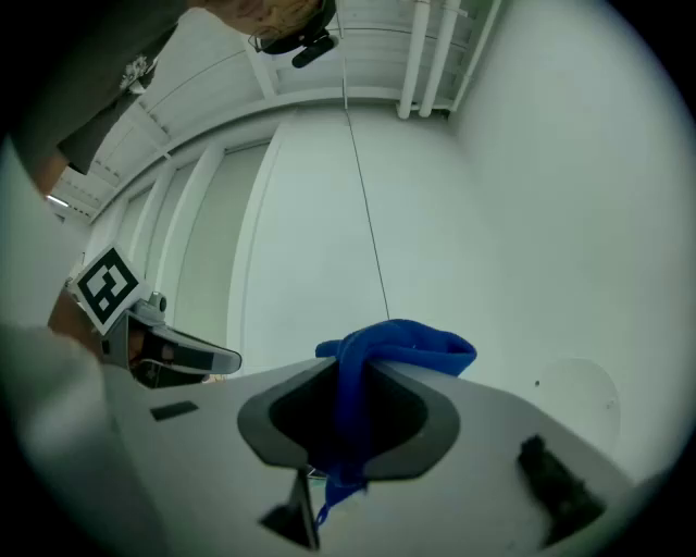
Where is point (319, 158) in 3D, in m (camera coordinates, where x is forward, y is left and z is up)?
(0.940, 0.207, 0.786)

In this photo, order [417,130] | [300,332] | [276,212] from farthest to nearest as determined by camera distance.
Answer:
[417,130], [276,212], [300,332]

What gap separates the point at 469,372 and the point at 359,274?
2.648 feet

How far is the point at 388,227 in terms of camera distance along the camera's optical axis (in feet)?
2.743

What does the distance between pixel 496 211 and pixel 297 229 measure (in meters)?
1.171

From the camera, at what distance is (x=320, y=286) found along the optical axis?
77.6 centimetres

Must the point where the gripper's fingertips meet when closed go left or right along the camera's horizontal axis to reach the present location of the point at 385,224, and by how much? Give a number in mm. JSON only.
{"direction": "right", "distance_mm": 193}

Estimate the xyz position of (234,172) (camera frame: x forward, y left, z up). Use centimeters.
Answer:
(105.0, 95.3, 86.1)

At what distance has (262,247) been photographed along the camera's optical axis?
821 mm

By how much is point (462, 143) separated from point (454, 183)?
500 millimetres

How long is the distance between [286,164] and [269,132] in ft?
1.945

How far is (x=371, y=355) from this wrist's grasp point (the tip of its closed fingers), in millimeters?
21

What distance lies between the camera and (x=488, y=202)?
31.99 inches

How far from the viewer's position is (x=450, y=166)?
0.928 metres

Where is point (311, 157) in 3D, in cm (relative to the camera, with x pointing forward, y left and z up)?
(94.4, 26.0, 80.4)

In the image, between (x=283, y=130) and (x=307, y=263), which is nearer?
(x=307, y=263)

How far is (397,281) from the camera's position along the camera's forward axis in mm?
785

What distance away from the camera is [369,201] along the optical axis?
86.6cm

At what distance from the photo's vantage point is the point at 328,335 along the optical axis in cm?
72.9

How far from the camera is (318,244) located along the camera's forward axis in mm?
818

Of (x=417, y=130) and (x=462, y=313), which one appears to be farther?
(x=417, y=130)

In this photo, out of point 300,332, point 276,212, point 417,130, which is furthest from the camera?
point 417,130

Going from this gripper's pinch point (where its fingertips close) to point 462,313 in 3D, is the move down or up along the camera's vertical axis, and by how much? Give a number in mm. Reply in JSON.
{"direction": "down", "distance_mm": 139}

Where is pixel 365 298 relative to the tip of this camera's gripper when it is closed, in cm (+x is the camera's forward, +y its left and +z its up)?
(65.5, -7.9, -4.7)

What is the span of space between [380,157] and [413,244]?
64.5cm

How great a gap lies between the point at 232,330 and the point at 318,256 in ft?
1.978
